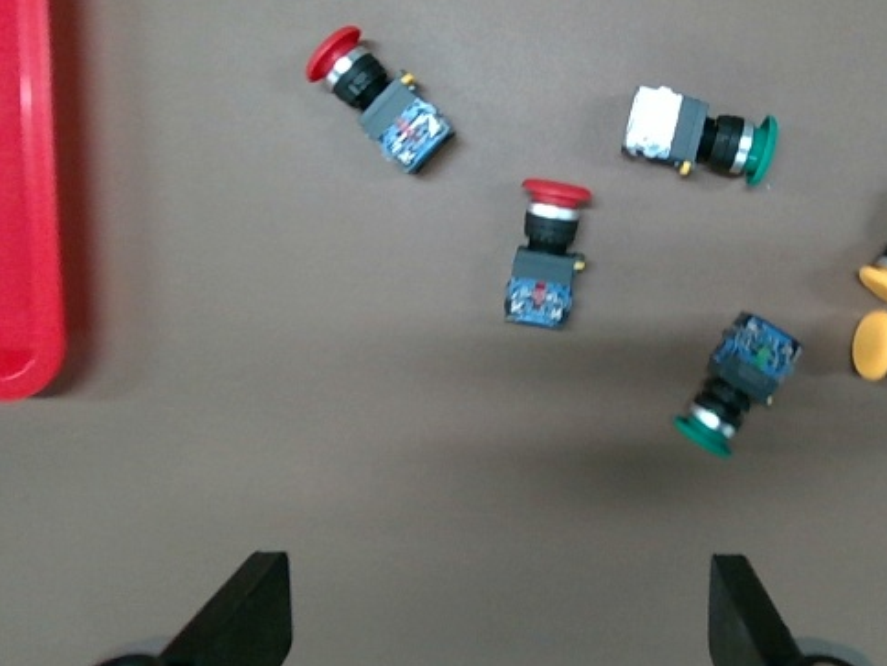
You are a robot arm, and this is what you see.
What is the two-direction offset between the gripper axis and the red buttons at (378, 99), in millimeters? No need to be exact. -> Left 77 mm, then up 147 mm.
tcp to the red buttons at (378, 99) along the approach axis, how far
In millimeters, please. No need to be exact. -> Approx. 218 mm.
